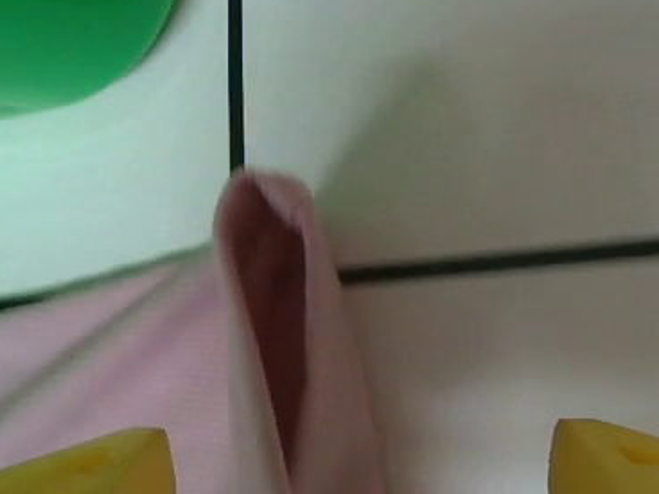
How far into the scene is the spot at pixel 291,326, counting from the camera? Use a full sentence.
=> The distance between the camera and the spot at pixel 291,326 comes out to 14.8 centimeters.
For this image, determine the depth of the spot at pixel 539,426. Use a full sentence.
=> By my estimate, the spot at pixel 539,426 is 13.1 centimeters from the camera.
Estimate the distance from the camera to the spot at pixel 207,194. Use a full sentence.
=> Along the camera's viewing axis, the spot at pixel 207,194 is 16.5 centimeters out.
